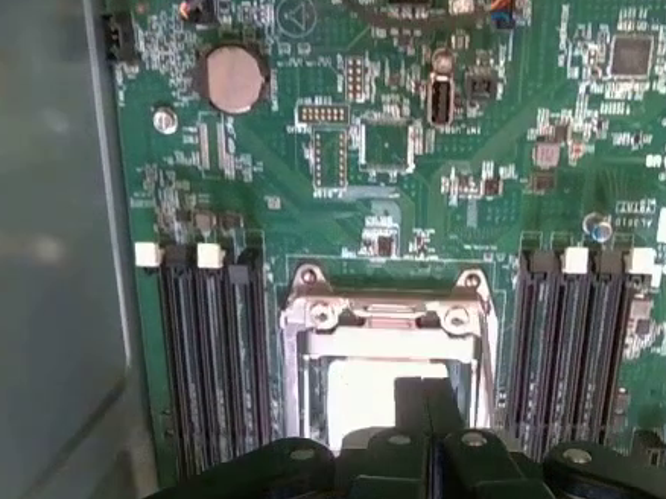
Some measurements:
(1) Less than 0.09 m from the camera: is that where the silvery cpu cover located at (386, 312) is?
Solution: Nope
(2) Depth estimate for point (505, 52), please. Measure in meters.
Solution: 0.176 m
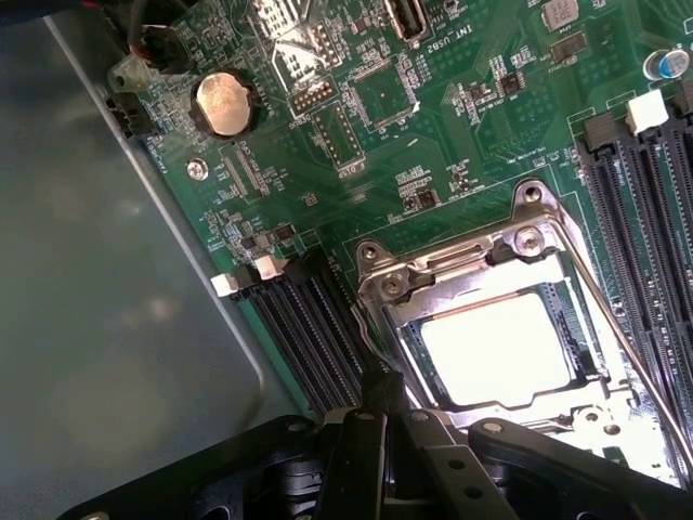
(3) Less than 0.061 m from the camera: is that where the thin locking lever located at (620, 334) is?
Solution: Nope
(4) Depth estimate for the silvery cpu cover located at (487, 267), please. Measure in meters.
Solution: 0.135 m
